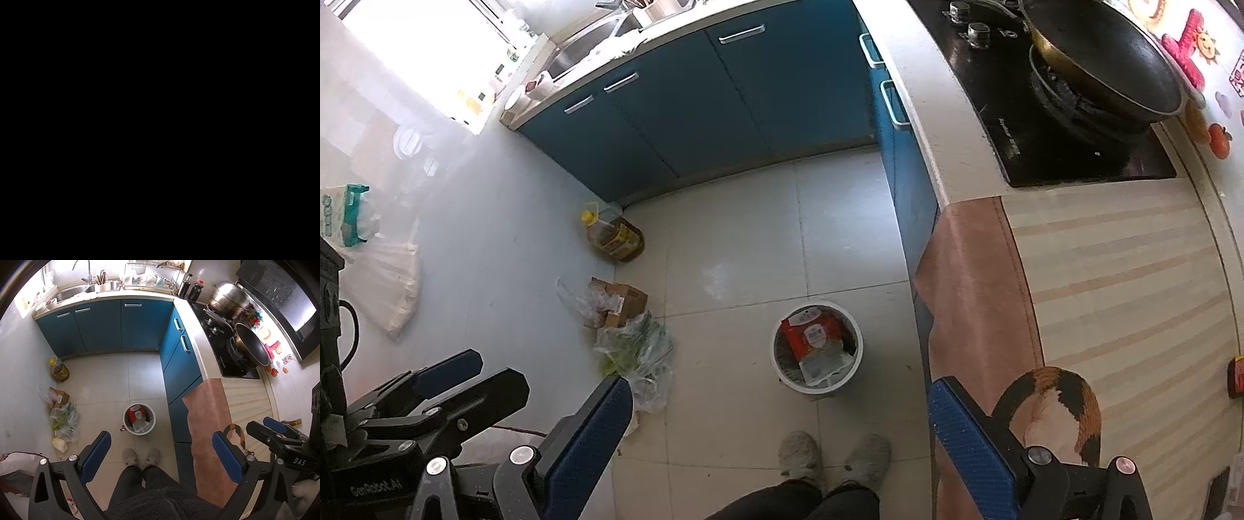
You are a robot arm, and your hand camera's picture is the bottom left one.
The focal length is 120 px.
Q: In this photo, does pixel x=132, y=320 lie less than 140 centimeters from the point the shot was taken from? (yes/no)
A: yes
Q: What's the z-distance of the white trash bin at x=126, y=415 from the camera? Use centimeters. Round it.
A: 88 centimeters from the camera.
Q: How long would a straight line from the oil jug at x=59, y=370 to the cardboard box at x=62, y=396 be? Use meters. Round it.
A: I'd say 0.28 meters.
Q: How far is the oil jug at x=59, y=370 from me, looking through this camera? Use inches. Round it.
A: Maybe 35 inches.
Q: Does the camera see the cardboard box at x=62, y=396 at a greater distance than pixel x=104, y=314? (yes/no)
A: yes
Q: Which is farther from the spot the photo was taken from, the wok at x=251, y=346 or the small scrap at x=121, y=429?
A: The small scrap is deeper.
